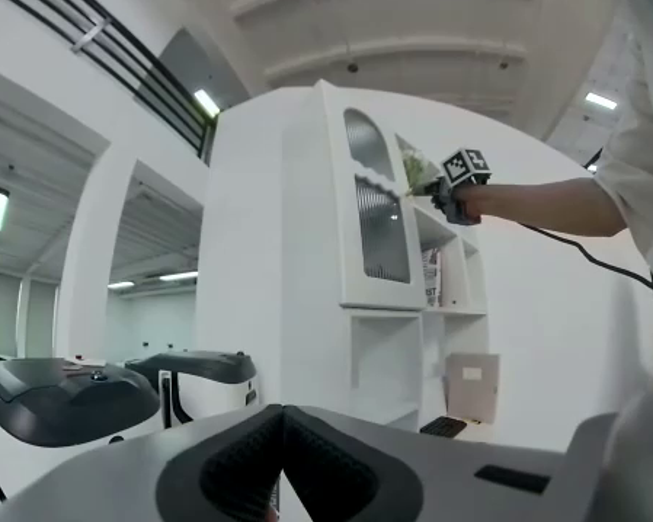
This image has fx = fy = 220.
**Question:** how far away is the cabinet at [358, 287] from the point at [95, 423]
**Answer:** It comes to 65.1 centimetres.

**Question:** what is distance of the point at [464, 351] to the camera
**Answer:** Maybe 103.5 centimetres.

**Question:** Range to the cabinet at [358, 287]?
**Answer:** About 42.5 centimetres from the camera.

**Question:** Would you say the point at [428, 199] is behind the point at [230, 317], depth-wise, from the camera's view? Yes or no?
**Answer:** no

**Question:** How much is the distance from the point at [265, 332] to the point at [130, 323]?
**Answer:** That's roughly 666.2 centimetres.

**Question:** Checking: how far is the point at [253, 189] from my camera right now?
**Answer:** Looks like 171.8 centimetres.

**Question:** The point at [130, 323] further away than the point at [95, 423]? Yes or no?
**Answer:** yes

